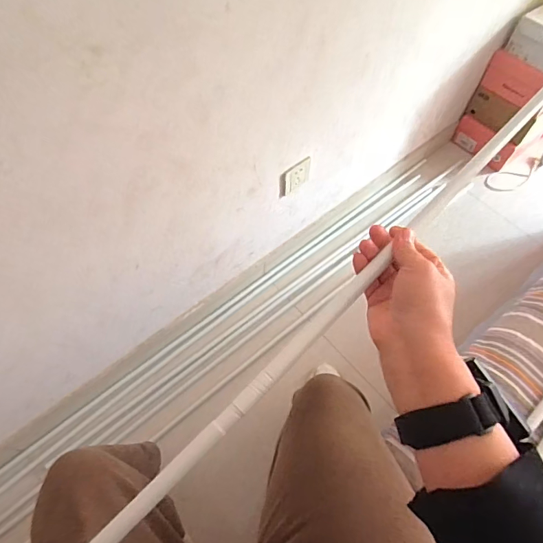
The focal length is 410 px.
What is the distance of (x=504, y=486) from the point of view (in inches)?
10.57

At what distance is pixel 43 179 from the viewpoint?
22.36 inches

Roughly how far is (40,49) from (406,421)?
538 millimetres

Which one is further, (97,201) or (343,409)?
(97,201)

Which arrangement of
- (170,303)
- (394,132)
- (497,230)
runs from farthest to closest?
(497,230) → (394,132) → (170,303)

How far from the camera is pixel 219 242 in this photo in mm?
995

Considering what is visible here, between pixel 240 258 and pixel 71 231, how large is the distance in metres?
0.518

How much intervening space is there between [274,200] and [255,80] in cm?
36.1

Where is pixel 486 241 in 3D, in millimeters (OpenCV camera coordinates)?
(725, -101, 1378)

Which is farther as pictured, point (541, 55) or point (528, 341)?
point (541, 55)

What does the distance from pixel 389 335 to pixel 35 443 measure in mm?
1021

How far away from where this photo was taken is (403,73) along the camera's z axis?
1.033 m

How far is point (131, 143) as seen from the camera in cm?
62.6

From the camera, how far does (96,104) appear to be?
0.547 m

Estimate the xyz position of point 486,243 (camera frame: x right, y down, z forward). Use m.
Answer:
(0.723, -0.094, 1.375)

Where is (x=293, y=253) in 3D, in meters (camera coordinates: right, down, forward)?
(0.073, -0.057, 1.332)

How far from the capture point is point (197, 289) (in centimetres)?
107.7

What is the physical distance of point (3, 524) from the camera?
3.111 feet

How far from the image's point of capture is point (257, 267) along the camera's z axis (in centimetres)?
123.3

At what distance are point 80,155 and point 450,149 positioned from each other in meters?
1.441

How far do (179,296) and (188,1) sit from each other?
26.37 inches

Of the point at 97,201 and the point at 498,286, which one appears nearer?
the point at 97,201

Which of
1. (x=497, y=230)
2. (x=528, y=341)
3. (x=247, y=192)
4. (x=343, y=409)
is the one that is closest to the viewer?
(x=343, y=409)
